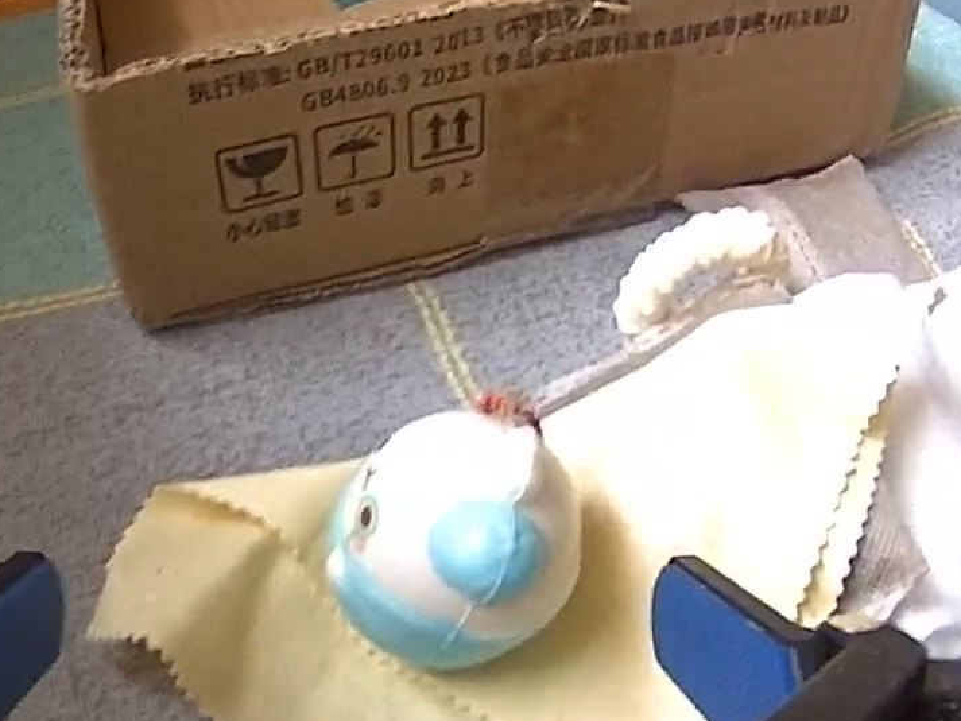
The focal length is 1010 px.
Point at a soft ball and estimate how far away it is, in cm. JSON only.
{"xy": [457, 527], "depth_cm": 15.8}
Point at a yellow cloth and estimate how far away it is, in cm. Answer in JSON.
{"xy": [735, 448], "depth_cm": 18.6}
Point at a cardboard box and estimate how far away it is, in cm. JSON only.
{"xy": [271, 138], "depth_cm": 23.1}
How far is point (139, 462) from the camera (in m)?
0.231
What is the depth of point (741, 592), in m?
0.125
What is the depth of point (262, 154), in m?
0.234
